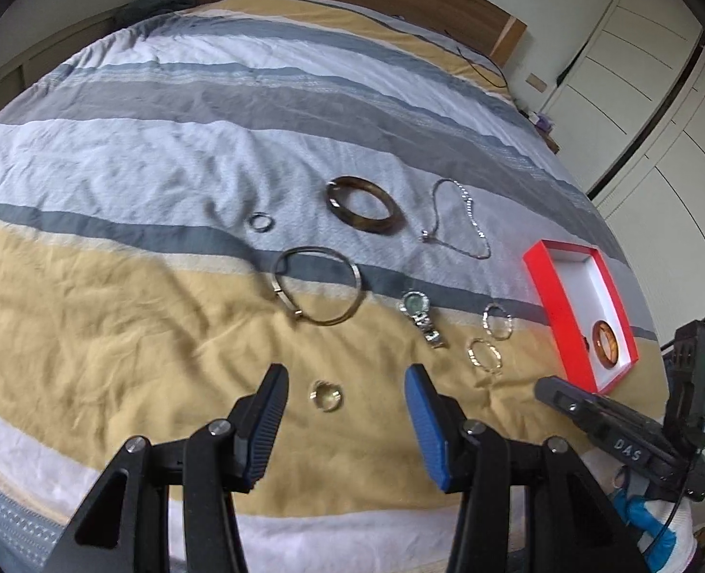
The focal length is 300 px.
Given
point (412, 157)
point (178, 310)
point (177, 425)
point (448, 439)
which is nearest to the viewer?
point (448, 439)

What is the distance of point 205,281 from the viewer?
19.4 centimetres

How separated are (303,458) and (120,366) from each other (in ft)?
0.43

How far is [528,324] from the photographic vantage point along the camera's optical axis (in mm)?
281

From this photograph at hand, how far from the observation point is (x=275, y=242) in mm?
232

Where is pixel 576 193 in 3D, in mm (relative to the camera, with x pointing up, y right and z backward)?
(263, 621, -617)

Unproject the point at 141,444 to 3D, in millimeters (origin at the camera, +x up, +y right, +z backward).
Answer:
(-45, -60, -59)

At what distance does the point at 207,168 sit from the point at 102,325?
0.17 metres

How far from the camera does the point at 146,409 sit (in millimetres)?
135

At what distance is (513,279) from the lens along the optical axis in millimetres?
309

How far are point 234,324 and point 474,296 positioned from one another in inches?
8.63

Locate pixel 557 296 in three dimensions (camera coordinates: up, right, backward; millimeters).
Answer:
(-10, 239, -284)

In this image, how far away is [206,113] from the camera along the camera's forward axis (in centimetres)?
30.3

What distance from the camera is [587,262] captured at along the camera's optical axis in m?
0.39

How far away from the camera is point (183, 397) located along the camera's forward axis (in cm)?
14.7

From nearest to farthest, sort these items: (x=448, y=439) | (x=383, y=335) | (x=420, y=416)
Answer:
(x=448, y=439) < (x=420, y=416) < (x=383, y=335)

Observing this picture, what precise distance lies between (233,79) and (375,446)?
0.54m

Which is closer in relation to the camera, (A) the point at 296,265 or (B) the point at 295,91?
(A) the point at 296,265

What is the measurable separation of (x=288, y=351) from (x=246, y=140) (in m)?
0.23

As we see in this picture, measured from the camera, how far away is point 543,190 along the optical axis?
0.49 meters

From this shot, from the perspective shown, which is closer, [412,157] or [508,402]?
[508,402]

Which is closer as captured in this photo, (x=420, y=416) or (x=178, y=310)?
(x=420, y=416)

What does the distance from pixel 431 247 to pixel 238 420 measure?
0.823 ft
